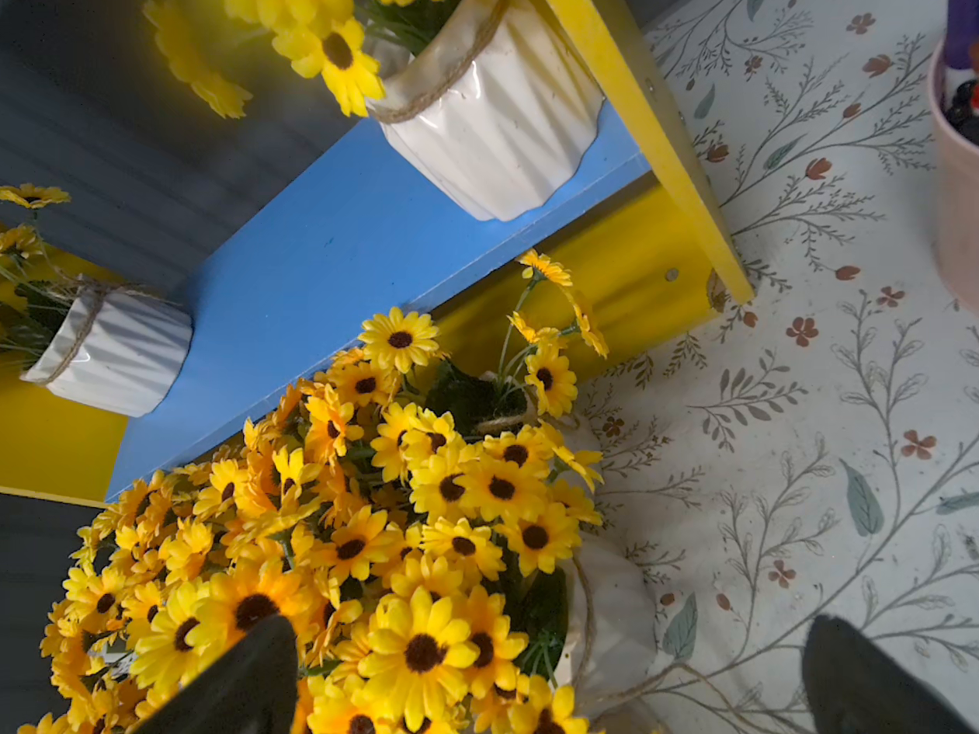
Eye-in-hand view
<question>Which is in closer range of the fingertips, the twine at (x=423, y=99) or the blue board at (x=361, y=241)?</question>
<answer>the twine</answer>
